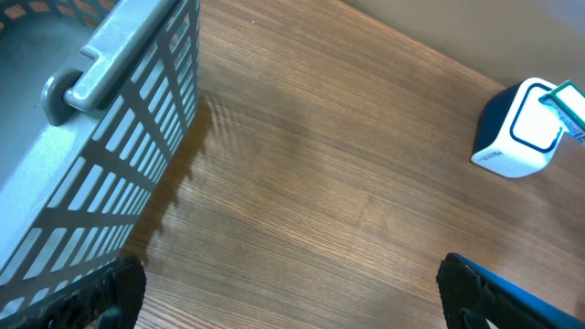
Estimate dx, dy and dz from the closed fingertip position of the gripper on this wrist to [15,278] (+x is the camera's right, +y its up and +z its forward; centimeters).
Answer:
(-11.5, -1.3, 2.7)

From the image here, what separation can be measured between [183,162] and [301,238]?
17.9cm

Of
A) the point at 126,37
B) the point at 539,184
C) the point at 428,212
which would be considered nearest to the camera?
the point at 126,37

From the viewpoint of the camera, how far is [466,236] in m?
0.43

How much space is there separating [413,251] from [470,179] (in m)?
0.15

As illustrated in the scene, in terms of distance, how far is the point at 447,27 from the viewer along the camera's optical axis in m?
0.46

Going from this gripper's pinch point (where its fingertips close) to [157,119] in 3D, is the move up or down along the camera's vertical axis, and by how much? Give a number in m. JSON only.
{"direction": "up", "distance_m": 0.068}

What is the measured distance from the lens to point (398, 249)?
406 millimetres

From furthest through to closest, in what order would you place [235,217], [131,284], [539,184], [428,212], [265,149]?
[539,184], [428,212], [265,149], [235,217], [131,284]

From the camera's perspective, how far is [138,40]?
0.12m

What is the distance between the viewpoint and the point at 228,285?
35.5cm

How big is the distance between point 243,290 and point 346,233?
0.15 m

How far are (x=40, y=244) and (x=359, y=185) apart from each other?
352 millimetres

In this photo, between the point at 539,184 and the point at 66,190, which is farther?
the point at 539,184

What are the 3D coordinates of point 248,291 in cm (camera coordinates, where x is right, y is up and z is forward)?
(-5.4, -15.2, 35.8)

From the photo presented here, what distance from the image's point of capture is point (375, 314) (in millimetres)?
381

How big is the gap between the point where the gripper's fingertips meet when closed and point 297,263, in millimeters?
295

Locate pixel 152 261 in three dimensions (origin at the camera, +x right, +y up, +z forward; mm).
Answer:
(-165, -112, 344)

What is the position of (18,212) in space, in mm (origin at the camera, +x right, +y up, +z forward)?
(-98, -17, 105)

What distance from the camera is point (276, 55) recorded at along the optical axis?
436 mm

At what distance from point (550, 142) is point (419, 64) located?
0.21 metres

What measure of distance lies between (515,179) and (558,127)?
0.322ft

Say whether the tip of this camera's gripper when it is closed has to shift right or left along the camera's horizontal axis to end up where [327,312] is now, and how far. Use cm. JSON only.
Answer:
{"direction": "right", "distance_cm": 4.4}

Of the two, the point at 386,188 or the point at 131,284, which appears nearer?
the point at 131,284

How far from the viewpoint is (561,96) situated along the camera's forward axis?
358 mm

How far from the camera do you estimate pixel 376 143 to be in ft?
1.43

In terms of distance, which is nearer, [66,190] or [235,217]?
[66,190]
